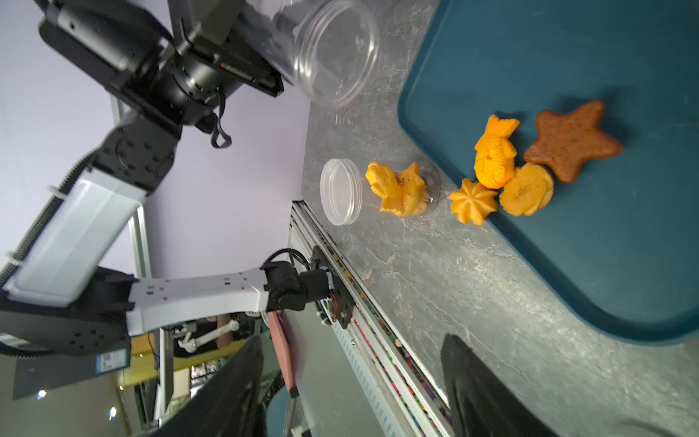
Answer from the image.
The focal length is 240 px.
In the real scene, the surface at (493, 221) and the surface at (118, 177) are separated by 36.1 centimeters, point to point.
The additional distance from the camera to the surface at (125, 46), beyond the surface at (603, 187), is 3.5 centimeters.
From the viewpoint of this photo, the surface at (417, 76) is 30.7 centimeters away.
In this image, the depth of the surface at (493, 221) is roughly 22.3 centimeters.
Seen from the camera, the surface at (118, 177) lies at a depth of 24.1 centimeters.
